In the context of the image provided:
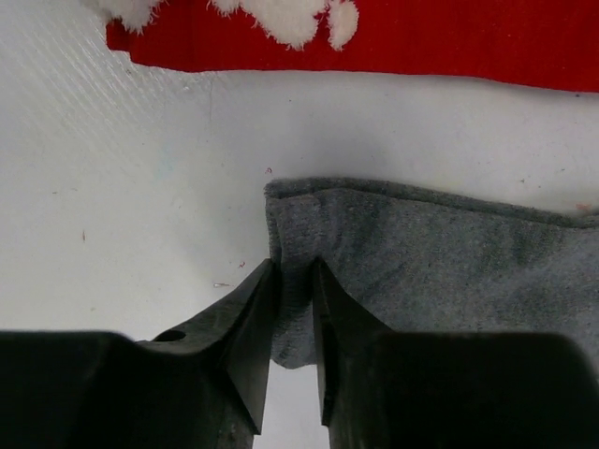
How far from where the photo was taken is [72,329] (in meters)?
0.174

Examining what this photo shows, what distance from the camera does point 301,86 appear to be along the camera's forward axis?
120 millimetres

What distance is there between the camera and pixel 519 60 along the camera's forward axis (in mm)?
107

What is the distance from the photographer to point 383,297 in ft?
0.528

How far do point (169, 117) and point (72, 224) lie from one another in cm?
6.4

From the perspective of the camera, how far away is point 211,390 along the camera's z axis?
0.061 metres

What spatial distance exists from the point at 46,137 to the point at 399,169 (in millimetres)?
127

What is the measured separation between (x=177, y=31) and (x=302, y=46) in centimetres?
3.5

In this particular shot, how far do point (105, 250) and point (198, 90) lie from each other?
0.261 feet

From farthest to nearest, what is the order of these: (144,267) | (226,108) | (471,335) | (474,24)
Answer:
1. (144,267)
2. (226,108)
3. (474,24)
4. (471,335)

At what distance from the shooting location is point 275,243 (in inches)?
5.60

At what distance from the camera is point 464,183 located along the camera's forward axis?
5.28 inches

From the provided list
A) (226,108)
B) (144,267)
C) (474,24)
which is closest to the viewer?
(474,24)

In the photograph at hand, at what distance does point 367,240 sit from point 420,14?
81 millimetres

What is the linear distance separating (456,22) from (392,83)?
0.080ft

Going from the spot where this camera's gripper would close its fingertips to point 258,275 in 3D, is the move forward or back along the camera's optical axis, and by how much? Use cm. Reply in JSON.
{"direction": "back", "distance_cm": 2.3}

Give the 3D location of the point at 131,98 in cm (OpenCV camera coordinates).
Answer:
(-5.9, -4.2, 12.3)

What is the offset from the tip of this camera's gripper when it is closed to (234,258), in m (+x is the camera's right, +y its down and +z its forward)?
(-0.025, -0.004, 0.003)

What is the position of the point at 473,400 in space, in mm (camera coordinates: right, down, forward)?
(14, 15, 30)

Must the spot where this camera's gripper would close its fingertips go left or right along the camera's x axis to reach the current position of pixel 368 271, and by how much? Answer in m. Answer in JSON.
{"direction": "right", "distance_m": 0.031}

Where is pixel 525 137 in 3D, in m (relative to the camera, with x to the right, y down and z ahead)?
(0.075, -0.029, 0.125)

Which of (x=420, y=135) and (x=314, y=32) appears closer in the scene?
(x=314, y=32)

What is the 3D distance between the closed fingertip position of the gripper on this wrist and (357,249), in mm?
27

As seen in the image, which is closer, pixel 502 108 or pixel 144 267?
pixel 502 108

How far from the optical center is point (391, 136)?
0.127m

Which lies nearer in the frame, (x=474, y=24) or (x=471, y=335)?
(x=471, y=335)

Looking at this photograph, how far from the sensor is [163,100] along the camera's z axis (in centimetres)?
12.3
